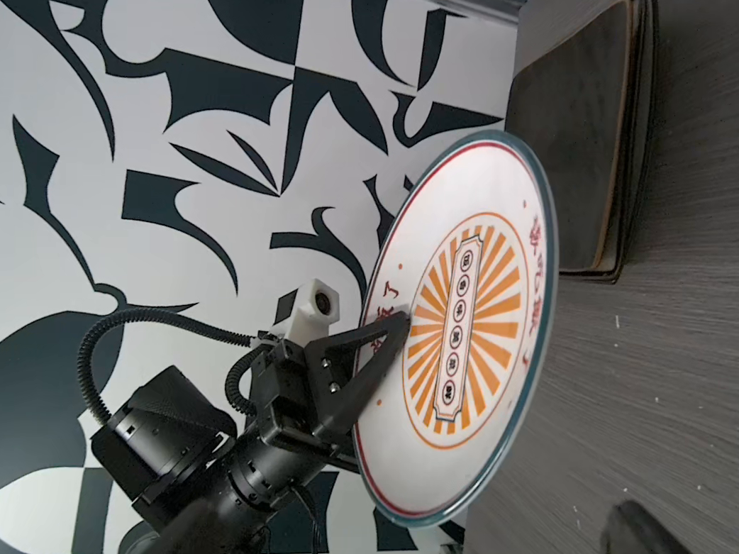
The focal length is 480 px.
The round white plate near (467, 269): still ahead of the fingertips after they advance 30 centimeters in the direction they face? No
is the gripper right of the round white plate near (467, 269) No
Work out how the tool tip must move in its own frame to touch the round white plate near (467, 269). Right 3.3 centimeters; down 4.6 centimeters; forward 18.2 centimeters
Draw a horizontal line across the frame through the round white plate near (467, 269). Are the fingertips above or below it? Below
